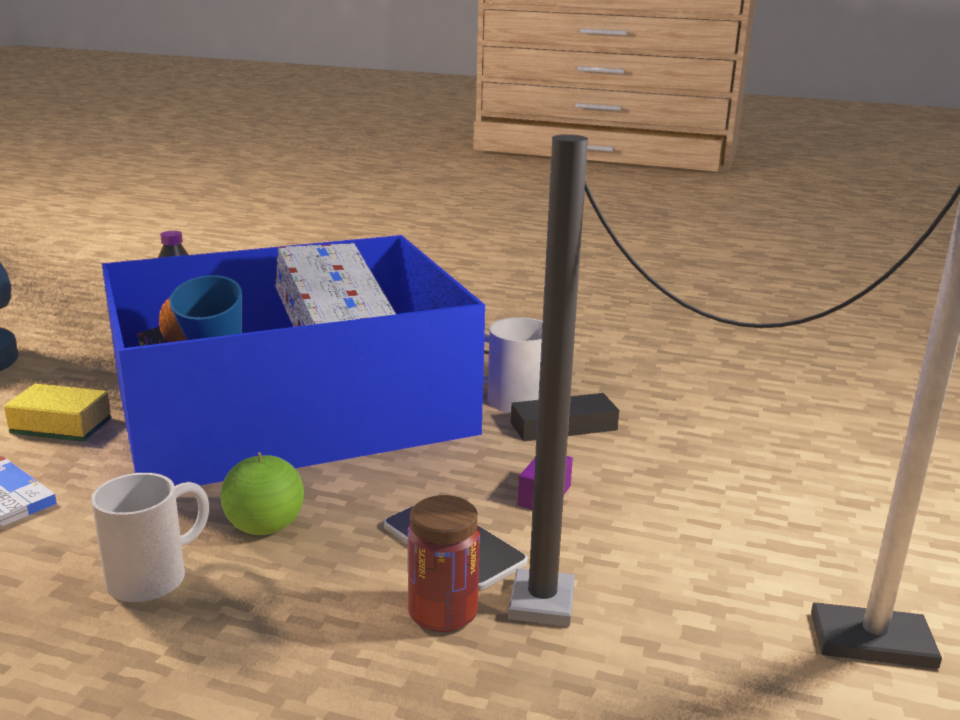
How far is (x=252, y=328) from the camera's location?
1.32 m

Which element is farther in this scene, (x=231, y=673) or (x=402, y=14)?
(x=402, y=14)

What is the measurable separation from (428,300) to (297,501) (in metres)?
0.41

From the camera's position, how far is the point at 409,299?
1.35 metres

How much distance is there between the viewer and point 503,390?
48.11 inches

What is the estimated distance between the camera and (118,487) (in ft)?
2.91

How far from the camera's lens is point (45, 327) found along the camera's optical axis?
4.784ft

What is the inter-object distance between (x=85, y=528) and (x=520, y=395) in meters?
0.53

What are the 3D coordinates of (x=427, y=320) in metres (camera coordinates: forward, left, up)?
(1.085, 0.059, 0.045)

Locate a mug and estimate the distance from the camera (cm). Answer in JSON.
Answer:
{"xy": [143, 535], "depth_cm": 84.3}

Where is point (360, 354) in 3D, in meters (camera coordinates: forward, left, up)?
(1.068, 0.133, 0.006)

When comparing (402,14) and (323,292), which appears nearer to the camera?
(323,292)

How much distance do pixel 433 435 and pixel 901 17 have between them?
3324 mm

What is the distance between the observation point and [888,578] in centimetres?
80.3

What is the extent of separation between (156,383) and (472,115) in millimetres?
2486

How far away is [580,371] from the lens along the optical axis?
1.35 m

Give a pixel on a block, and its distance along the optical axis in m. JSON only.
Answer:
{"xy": [581, 416], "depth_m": 1.171}

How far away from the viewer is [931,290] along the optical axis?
1.71 m

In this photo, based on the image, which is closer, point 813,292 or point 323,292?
point 323,292
